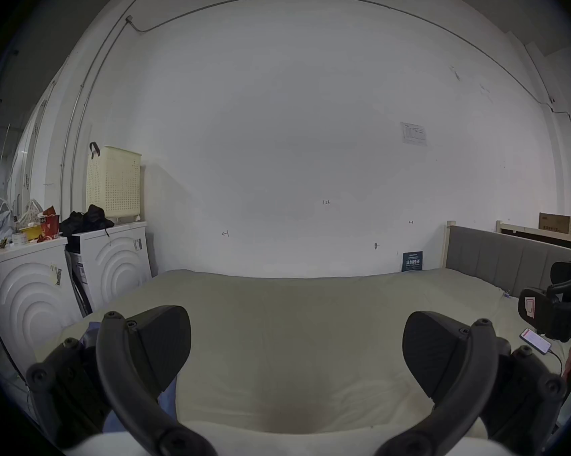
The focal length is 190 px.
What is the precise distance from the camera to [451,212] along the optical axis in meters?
1.07

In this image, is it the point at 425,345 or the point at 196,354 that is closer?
the point at 425,345

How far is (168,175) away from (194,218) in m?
0.39

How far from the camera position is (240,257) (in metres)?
1.21

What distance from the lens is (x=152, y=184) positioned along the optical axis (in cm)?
119.8

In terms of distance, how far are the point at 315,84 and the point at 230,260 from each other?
1.33m

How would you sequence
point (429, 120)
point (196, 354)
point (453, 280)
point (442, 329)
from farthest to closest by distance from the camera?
point (429, 120) → point (453, 280) → point (196, 354) → point (442, 329)

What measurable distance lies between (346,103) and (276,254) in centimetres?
110.9

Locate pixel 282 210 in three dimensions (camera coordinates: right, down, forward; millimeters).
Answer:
(-20, -105, 1161)

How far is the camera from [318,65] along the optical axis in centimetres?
101.8

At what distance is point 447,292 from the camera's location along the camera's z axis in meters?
0.70

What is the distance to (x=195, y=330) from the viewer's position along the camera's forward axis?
1.919ft

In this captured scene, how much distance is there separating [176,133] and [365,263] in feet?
5.31

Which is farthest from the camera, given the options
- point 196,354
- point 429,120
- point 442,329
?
point 429,120

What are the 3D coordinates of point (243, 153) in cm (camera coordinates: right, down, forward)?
(-27.4, -47.2, 113.2)

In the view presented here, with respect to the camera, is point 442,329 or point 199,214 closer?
point 442,329

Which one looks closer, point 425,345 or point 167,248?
point 425,345

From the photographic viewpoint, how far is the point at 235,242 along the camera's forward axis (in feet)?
3.95

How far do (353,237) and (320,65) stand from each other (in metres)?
1.26

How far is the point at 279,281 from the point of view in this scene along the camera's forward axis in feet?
3.62

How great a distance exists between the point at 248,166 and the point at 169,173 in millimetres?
605

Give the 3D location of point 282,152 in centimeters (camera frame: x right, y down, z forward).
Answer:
(-2.4, -46.7, 111.8)

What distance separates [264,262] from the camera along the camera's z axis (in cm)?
120.5
